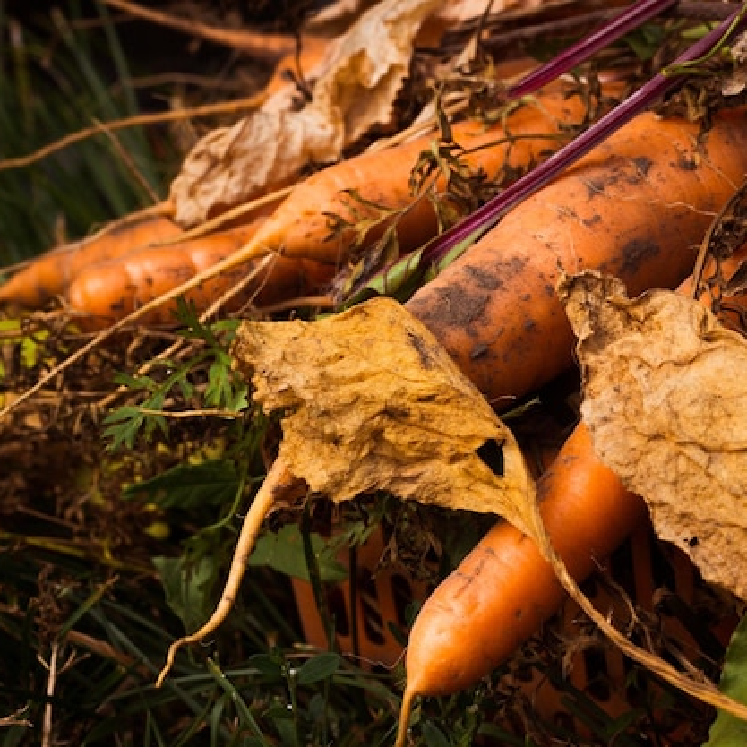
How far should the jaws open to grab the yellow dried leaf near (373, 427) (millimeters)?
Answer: 63
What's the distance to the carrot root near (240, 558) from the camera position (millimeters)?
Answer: 497
